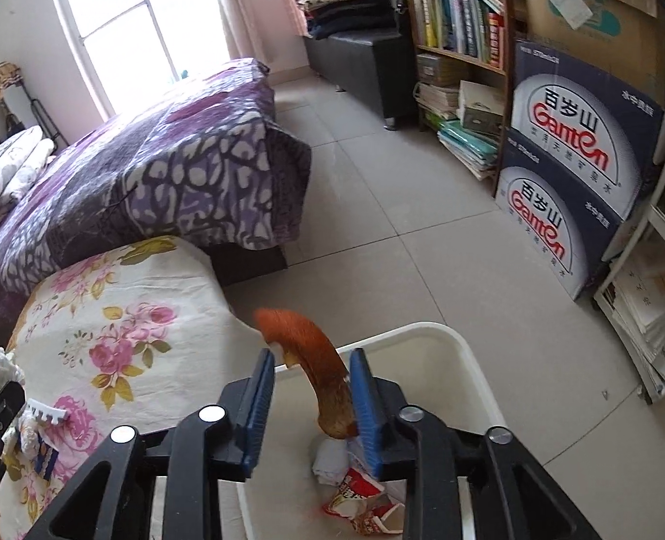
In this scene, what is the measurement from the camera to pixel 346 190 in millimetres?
882

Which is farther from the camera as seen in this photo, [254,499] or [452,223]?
[452,223]

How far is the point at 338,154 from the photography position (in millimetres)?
1045

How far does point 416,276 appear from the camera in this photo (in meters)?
0.637

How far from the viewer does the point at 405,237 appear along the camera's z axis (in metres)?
0.718

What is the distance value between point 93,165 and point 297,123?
39.33 inches

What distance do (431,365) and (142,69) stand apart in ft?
9.273

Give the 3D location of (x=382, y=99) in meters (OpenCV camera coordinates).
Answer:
(0.198, -0.649, 0.992)

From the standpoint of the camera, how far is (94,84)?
1.539 meters

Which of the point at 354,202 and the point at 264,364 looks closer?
the point at 264,364

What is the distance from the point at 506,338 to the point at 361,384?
1.764ft

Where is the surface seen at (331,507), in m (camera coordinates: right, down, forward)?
(0.004, 0.335, 0.325)

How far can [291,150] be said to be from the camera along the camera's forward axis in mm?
521

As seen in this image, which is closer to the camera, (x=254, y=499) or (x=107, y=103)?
(x=254, y=499)

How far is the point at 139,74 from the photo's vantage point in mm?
1716

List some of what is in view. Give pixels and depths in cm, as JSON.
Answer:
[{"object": "white tissue", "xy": [329, 458], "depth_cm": 37.4}, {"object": "orange peel", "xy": [324, 376], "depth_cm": 12.0}, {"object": "tiled floor", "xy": [411, 240], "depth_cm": 70.7}, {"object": "white bin", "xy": [469, 356], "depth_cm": 23.7}, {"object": "red-and-white wrapper", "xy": [358, 497], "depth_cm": 32.5}]

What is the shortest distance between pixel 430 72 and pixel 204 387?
1.078 m

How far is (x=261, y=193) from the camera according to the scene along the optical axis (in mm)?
489
